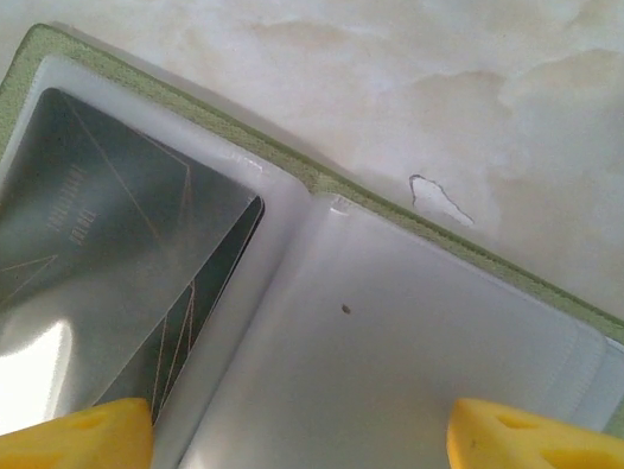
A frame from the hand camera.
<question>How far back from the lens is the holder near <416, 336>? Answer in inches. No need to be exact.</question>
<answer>4 inches</answer>
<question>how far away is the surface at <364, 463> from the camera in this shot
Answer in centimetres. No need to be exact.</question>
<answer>10 centimetres</answer>
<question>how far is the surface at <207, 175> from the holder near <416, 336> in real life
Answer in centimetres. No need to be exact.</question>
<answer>6 centimetres</answer>
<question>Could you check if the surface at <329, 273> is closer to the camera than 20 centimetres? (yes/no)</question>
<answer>yes</answer>
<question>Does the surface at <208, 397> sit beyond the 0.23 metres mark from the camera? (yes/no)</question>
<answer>no</answer>
